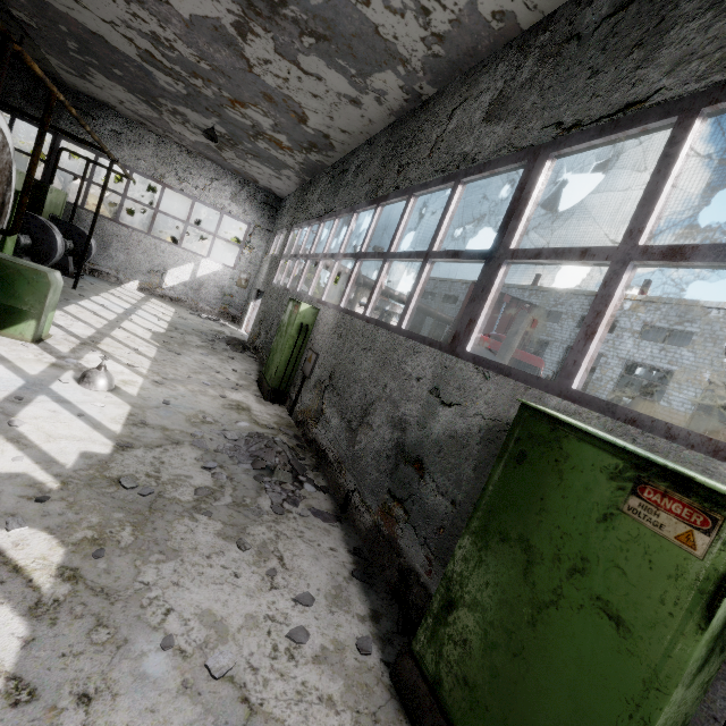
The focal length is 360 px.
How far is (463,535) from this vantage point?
276 cm

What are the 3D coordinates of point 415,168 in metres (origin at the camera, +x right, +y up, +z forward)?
(0.93, 3.42, 6.38)

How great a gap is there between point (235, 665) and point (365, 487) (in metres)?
2.53

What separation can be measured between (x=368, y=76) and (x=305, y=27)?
1295 millimetres

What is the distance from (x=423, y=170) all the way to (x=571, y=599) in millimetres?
6099

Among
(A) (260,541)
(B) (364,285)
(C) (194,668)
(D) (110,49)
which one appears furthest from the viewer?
(B) (364,285)

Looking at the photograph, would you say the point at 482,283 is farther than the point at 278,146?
No

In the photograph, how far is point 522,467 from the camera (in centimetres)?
251

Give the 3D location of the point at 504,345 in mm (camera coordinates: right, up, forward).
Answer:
(4155, 517, 10680)

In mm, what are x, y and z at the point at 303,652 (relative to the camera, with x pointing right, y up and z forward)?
(-470, -2288, 2865)

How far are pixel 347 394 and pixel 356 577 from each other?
2849mm

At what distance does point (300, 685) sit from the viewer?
261cm

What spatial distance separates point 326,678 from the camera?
273cm

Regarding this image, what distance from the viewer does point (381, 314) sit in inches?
1854

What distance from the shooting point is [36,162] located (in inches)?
280

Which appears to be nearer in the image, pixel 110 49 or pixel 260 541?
pixel 260 541

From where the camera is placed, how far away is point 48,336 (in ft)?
23.7

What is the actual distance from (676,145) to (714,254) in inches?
40.4

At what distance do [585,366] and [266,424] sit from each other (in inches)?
227

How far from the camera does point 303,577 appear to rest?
363 centimetres

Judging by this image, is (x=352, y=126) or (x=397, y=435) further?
(x=352, y=126)

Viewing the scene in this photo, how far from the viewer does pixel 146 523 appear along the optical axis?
3531 millimetres

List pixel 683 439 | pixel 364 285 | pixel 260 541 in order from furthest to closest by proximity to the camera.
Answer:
pixel 364 285 → pixel 260 541 → pixel 683 439
